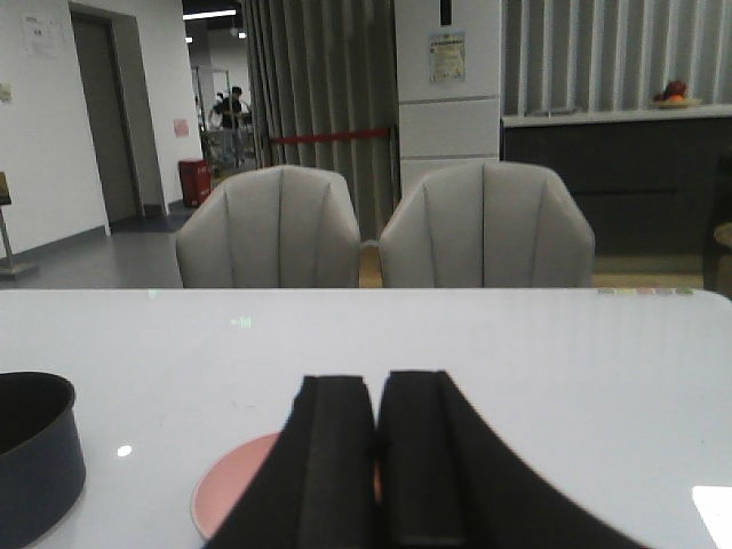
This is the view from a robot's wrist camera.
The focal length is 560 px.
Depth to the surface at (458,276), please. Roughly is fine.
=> approximately 137 cm
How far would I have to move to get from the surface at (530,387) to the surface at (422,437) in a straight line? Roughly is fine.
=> approximately 57 cm
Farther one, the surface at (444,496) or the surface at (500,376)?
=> the surface at (500,376)
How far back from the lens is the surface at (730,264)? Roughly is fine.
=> approximately 151 cm
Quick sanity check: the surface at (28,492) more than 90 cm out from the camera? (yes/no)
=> no
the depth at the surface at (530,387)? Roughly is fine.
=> approximately 62 cm
